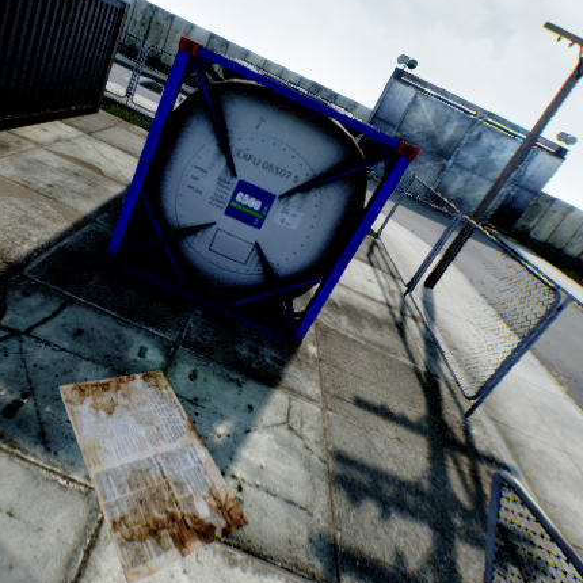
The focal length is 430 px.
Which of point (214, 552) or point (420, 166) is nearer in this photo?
point (214, 552)

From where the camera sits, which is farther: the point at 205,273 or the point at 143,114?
the point at 143,114

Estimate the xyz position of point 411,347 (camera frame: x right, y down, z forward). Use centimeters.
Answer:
(204, 92, 810)

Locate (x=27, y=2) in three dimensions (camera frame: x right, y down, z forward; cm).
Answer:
(-453, -499, 644)

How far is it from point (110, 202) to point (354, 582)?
6232 millimetres

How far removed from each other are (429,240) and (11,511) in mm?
17547

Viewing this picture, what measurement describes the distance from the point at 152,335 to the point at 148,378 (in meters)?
0.69

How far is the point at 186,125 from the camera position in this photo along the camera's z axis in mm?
4999

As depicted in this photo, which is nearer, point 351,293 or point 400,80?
point 351,293

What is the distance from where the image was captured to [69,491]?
10.2 feet

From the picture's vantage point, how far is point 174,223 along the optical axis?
5501 mm

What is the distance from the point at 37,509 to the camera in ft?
9.58

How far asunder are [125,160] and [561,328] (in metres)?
14.6

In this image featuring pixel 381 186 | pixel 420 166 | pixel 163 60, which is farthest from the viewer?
pixel 420 166

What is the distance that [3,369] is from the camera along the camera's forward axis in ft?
11.7

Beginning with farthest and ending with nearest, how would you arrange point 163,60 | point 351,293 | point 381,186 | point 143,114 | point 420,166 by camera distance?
point 420,166, point 163,60, point 143,114, point 351,293, point 381,186

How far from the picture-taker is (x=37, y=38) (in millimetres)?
7194

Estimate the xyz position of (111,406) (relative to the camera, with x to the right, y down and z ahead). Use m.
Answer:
(-1.63, 1.02, 3.87)

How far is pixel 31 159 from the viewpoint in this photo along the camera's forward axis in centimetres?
705

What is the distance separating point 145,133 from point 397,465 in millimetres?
10754

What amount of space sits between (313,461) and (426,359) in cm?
396

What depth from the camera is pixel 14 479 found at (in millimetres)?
2976

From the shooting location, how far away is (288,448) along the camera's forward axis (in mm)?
4598
